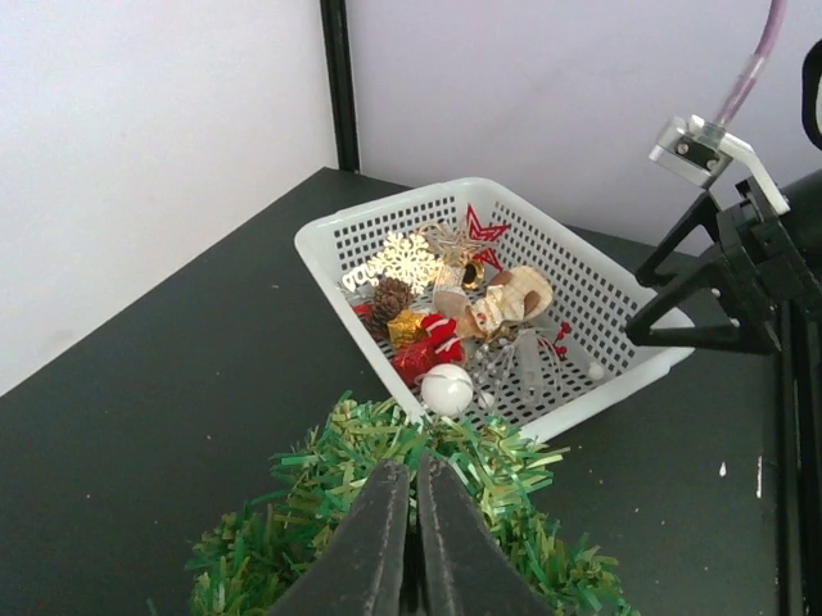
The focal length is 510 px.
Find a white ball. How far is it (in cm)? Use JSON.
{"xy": [446, 384], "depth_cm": 45.8}
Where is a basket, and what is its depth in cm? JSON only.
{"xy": [597, 294], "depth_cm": 51.7}
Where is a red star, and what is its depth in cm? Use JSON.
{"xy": [489, 234], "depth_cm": 62.7}
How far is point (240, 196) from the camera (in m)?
0.740
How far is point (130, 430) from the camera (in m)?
0.488
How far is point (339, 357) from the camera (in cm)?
55.7
